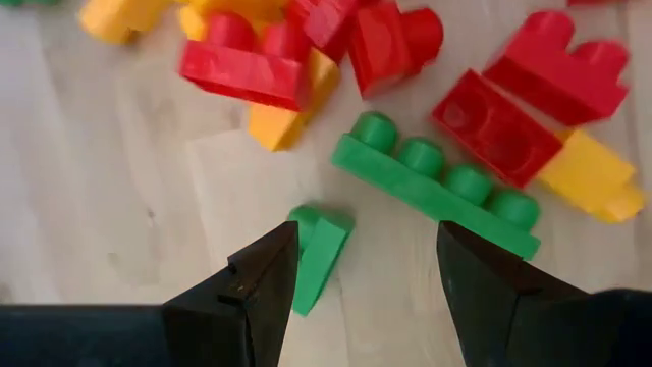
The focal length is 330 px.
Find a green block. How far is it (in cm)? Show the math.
Pixel: (499, 213)
Opposite edges: (347, 133), (529, 233)
Span in the image = sqrt((529 - 347)^2 + (233 - 133)^2) = 208 px
Actual span ≈ 11.3 cm
Distance = focal length * actual span / span in the image = 330 * 11.3 / 208 = 17.9 cm
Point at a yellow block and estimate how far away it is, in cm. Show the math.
Pixel: (587, 174)
Opposite edges: (579, 207), (614, 153)
Span in the image = sqrt((614 - 579)^2 + (207 - 153)^2) = 64 px
Actual span ≈ 3.2 cm
Distance = focal length * actual span / span in the image = 330 * 3.2 / 64 = 16.5 cm
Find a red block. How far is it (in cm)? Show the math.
Pixel: (566, 82)
Opposite edges: (513, 36), (621, 101)
Span in the image = sqrt((621 - 513)^2 + (101 - 36)^2) = 126 px
Actual span ≈ 6.1 cm
Distance = focal length * actual span / span in the image = 330 * 6.1 / 126 = 16.0 cm
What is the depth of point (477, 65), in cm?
19.9
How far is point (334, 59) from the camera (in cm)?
19.6
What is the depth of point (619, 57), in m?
0.165
